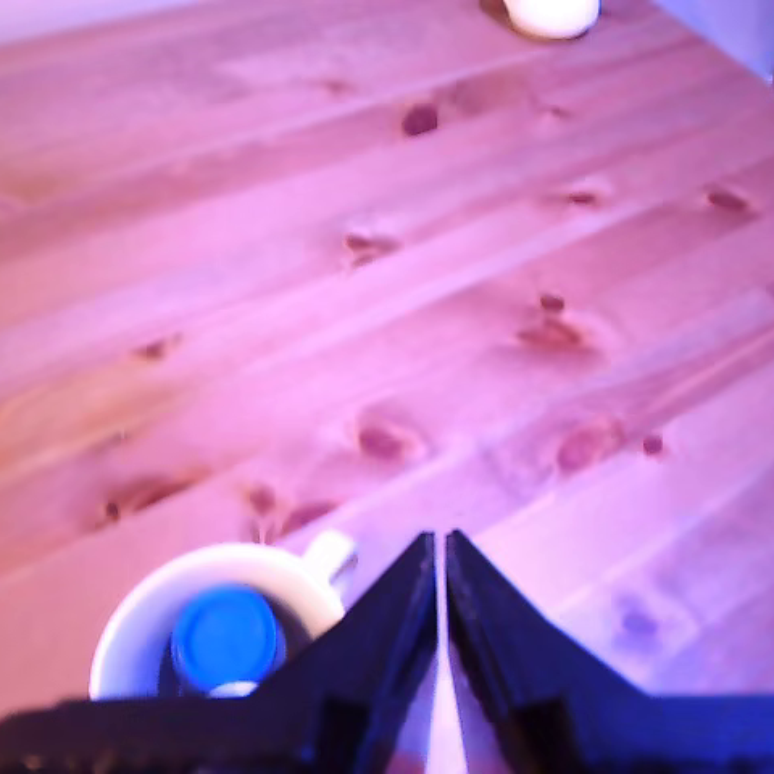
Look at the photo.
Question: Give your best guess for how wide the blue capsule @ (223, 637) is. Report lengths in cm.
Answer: about 3.8 cm

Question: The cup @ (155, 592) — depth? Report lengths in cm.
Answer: about 25.2 cm

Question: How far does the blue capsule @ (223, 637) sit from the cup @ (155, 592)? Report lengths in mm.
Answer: about 29 mm

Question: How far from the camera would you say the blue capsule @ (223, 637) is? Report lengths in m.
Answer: about 0.257 m

